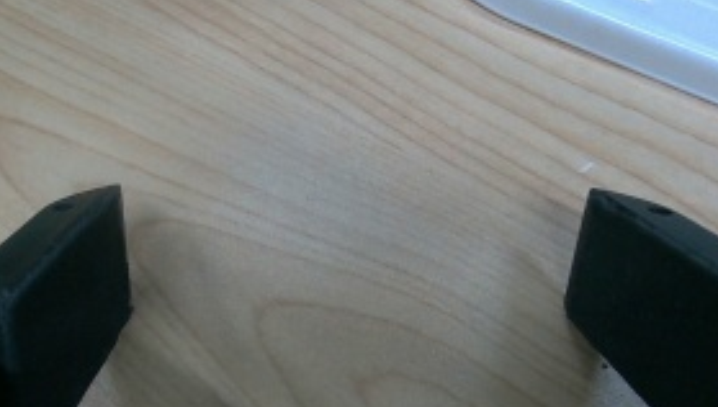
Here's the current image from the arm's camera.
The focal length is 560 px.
the surface at (387, 137) depth estimate: 12 cm
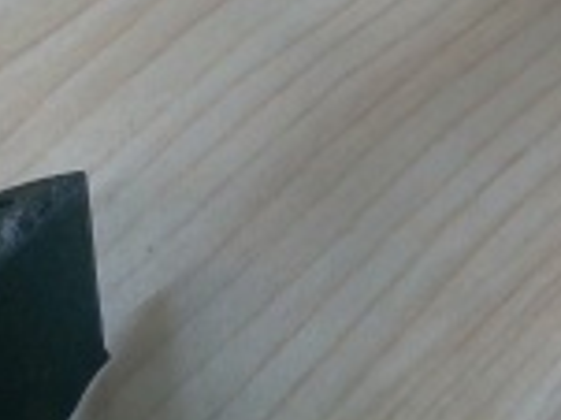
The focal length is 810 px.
the surface at (455, 239) depth estimate: 11 cm
